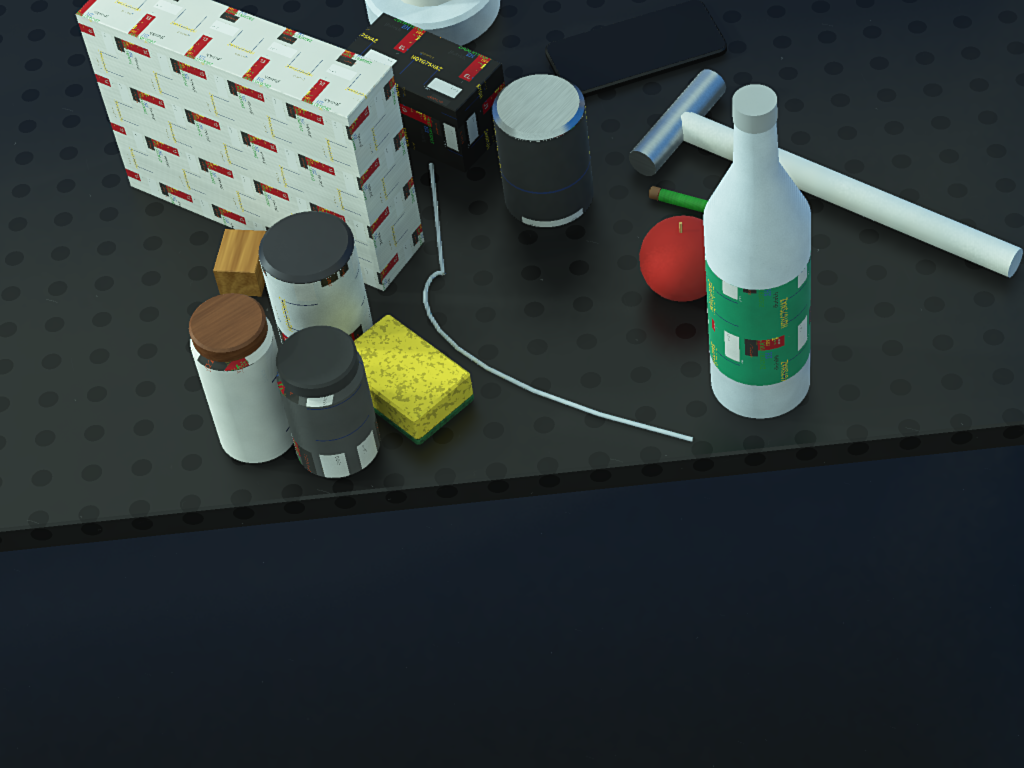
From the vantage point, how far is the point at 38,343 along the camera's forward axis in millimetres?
1906

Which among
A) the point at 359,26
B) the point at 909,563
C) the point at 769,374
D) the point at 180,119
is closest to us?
the point at 769,374

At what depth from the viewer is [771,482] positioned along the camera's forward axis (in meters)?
2.57

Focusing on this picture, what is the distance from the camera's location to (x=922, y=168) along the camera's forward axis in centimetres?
193.3

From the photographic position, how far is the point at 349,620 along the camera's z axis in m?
2.51

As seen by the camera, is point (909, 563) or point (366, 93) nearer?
point (366, 93)

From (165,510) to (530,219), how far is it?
386 mm

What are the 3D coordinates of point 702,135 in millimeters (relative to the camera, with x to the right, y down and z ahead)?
(158, -206, 1951)

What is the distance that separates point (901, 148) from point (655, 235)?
0.25m

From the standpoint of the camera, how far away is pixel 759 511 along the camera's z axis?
8.361 ft

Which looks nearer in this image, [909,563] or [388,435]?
[388,435]

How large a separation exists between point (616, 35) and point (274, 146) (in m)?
0.37

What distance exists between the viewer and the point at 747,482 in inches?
101.34

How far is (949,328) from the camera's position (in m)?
1.82

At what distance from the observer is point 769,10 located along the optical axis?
2067 millimetres

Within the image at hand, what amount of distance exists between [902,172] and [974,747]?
0.69m

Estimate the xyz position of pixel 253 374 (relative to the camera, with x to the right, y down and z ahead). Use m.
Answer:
(-0.190, -0.007, 1.723)
